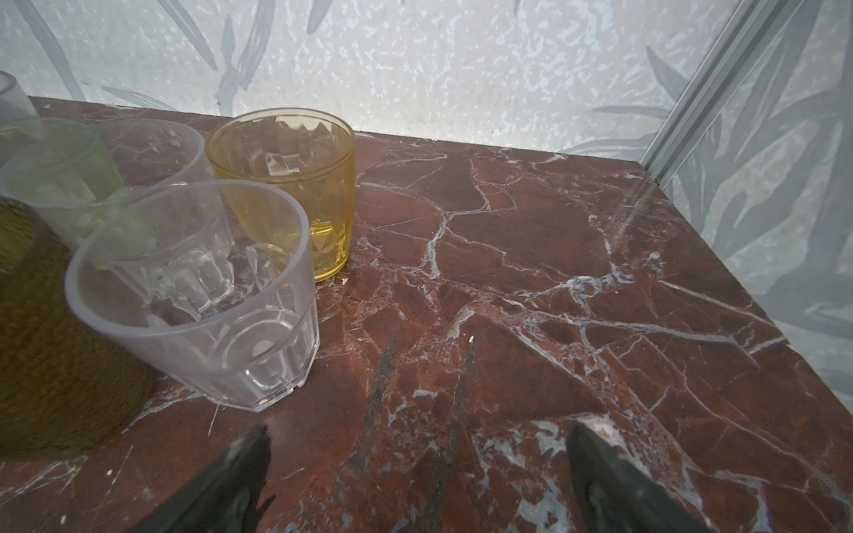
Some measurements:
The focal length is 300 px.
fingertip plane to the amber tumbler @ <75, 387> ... 1.3 in.
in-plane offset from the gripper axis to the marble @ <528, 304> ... 3.5 in to the right; 1.5 in down.
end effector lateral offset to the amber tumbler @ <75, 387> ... 5.6 in to the left.
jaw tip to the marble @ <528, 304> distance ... 6.4 in.
